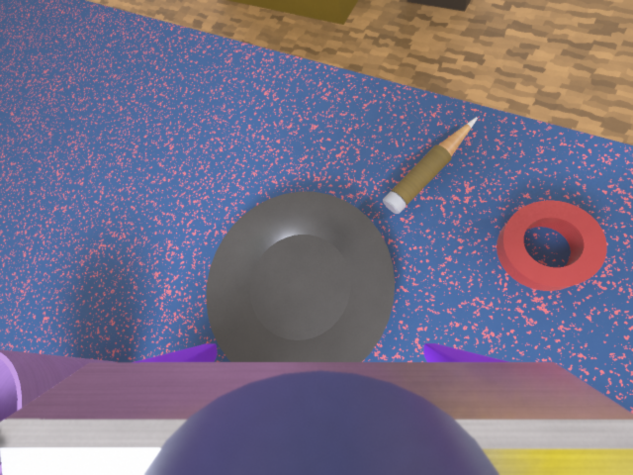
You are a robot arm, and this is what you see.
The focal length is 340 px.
Distance between the marker at 424,170 and the surface at 86,163 please
(Unit: cm) Round it. Format: JSON Answer: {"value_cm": 35}
Can you tell how far the marker at 424,170 is from the camera, in cm? Round it. Format: JSON Answer: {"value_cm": 25}
The plate at 301,283 — depth, in cm? Round it. Format: JSON Answer: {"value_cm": 26}
Distance of the surface at 112,146 from the lens, in cm? Round it. Format: JSON Answer: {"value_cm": 36}
From the viewpoint of this shot, is the surface at 594,46 under 48 centimetres away? Format: JSON Answer: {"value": false}
how far away is the plate at 301,283 from the surface at 465,72
(Unit: cm) Round it. Format: JSON Answer: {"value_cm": 116}
What distance is there between the surface at 112,146 and the surface at 594,46, in cm? Round it. Format: JSON Answer: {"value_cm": 136}
does the surface at 537,239 sit further than 10 centimetres away from the lens
Format: JSON Answer: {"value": true}
